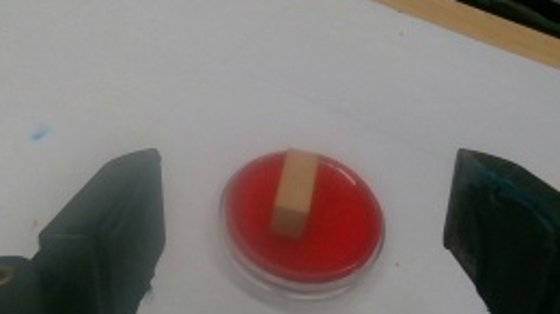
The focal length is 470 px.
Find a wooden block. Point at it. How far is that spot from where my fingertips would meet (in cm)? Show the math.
Where the fingertips would meet: at (305, 194), depth ≈ 11.2 cm
Wooden block: at (294, 192), depth ≈ 20.2 cm
Forward = object depth - fingertip depth = 20.2 - 11.2 = 9.0 cm
Right of the fingertips ≈ 0.2 cm
Down from the fingertips ≈ 0.4 cm
Distance = √(forward² + right² + down²) = √(9.0² + 0.2² + 0.4²) = 9.0 cm
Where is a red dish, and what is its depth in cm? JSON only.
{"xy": [343, 226], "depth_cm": 22.2}
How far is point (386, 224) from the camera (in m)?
0.245
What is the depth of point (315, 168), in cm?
21.3
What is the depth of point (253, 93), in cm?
30.0
